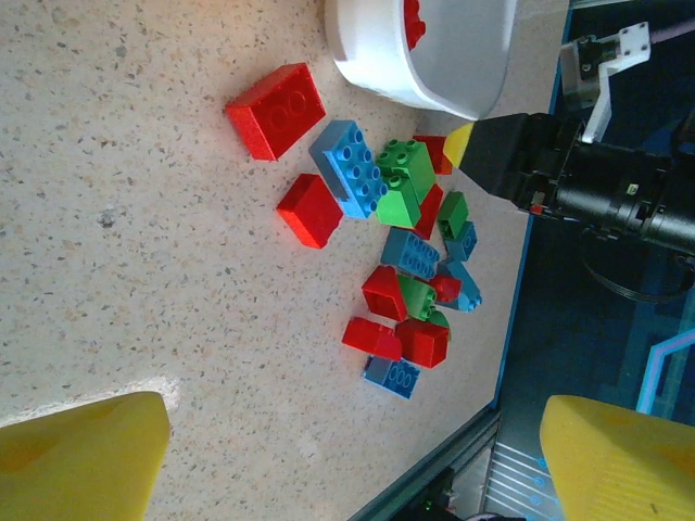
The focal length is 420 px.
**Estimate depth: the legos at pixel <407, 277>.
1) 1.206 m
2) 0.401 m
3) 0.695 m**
2) 0.401 m

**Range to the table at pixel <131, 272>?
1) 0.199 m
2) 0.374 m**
1) 0.199 m

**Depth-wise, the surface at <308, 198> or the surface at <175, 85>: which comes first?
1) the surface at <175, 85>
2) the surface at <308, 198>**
1) the surface at <175, 85>

